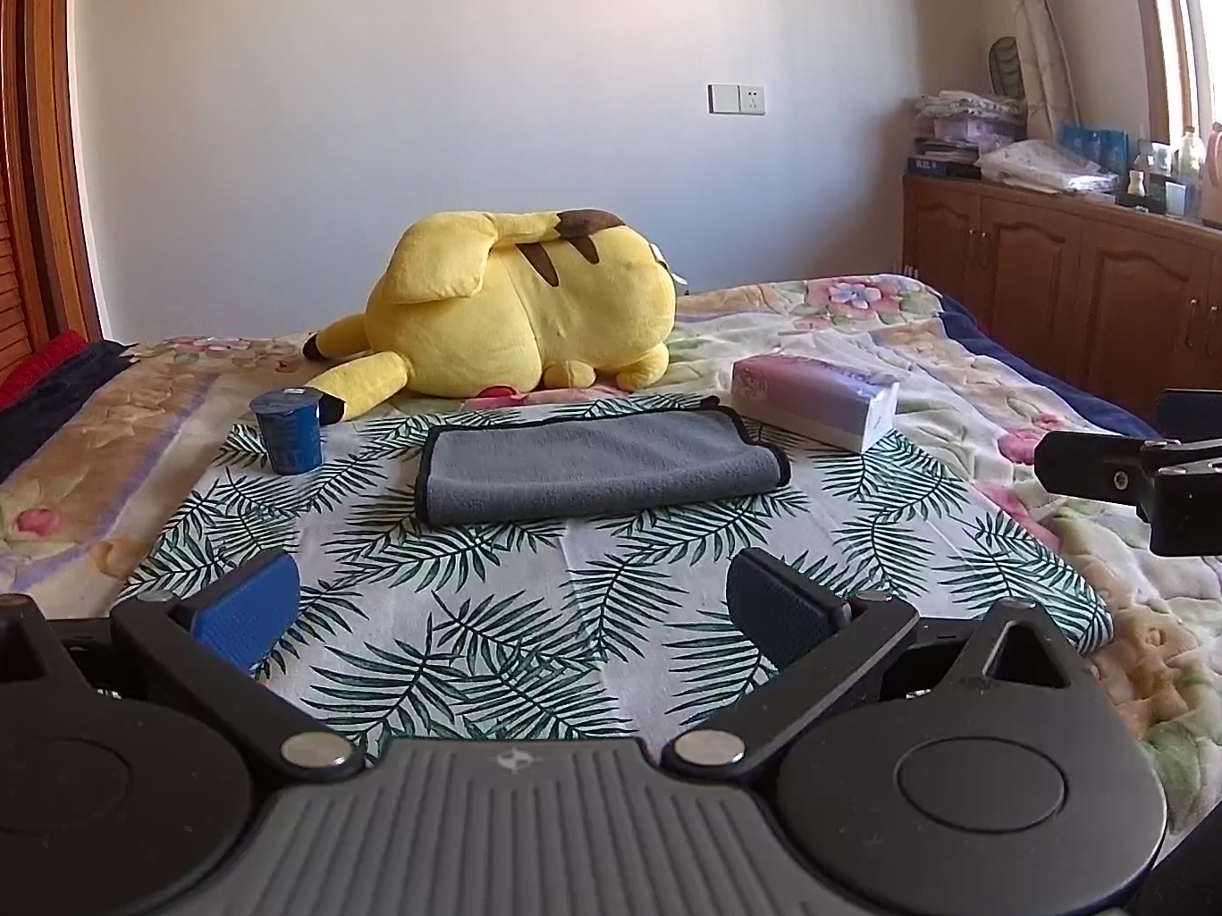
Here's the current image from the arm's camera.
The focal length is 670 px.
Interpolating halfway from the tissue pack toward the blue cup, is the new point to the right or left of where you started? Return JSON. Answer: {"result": "left"}
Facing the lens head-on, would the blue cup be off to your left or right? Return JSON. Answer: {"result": "right"}
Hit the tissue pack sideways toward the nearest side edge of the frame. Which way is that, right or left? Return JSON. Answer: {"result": "right"}
